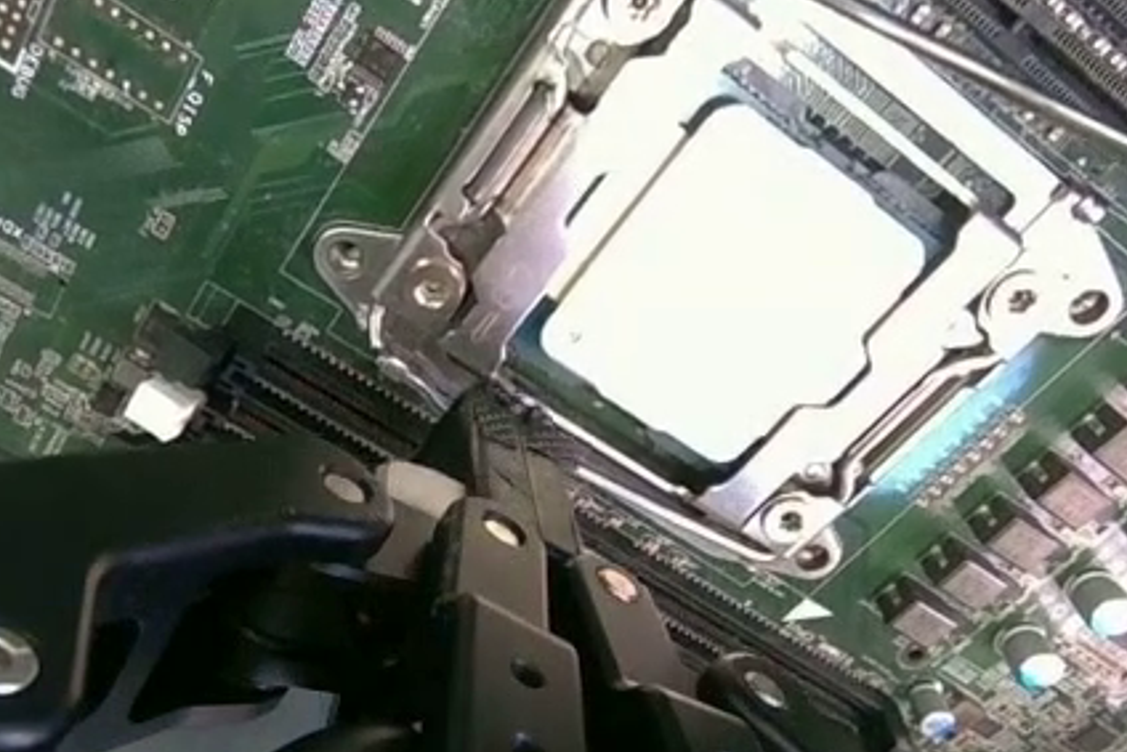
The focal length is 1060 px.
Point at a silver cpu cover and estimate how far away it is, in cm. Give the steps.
Pixel: (782, 301)
Edges: (587, 478), (873, 36)
Size in the image = sqrt((873 - 587)^2 + (478 - 36)^2) = 526 px
True size ≈ 7.4 cm
Depth = focal length * true size / size in the image = 1060 * 7.4 / 526 = 14.9 cm
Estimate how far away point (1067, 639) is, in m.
0.19
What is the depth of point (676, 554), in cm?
18.2
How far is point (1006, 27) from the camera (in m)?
0.13
